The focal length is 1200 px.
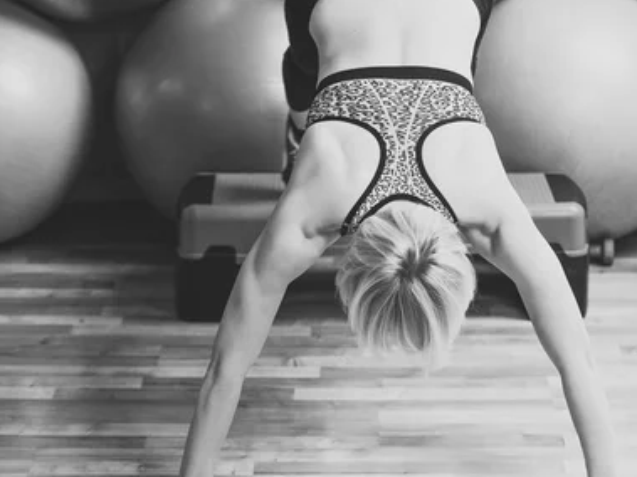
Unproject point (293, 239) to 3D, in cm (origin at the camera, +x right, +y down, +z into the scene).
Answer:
(-4, 0, 214)

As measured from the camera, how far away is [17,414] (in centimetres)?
268

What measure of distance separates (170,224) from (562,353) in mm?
1877

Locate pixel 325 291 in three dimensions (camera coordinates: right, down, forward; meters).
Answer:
(0.02, 0.14, 3.15)

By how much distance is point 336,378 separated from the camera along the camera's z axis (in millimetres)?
2825

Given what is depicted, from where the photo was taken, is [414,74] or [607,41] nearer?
[414,74]

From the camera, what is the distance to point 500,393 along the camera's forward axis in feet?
8.93

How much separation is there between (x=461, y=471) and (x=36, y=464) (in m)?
0.86

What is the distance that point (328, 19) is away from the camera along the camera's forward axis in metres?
2.40

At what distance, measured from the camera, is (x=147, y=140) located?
3370 mm

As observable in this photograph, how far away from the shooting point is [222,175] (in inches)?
128

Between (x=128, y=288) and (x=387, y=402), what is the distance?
96cm

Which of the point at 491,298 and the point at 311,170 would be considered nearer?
the point at 311,170

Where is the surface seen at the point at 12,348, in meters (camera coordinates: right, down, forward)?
(-0.75, 0.27, 3.00)

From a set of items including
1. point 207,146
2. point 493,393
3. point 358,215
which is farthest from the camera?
point 207,146

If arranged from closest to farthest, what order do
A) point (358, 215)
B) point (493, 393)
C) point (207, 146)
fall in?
point (358, 215) → point (493, 393) → point (207, 146)

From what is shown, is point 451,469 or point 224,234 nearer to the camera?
point 451,469

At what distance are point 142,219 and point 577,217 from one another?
4.78ft

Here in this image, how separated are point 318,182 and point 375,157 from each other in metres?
0.11

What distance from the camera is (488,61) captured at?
3.22m

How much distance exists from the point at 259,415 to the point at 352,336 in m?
0.45

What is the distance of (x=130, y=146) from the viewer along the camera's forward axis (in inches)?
136

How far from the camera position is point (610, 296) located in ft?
10.6
